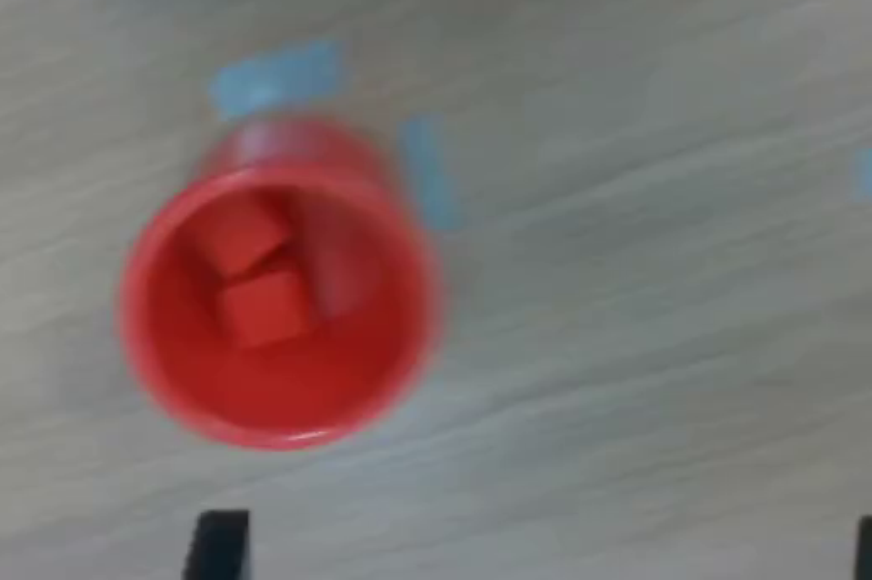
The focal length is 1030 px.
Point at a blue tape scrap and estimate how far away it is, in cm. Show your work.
Location: (289, 78)
Opposite edges: (210, 98), (343, 63)
Size in pixels = √((343 - 210)² + (98 - 63)²) = 138 px
Physical size ≈ 4.7 cm
Distance from the camera = focal length · physical size / size in pixels = 1030 · 4.7 / 138 = 35.1 cm
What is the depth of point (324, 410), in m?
0.326
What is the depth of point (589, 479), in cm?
41.4
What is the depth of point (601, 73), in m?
0.349
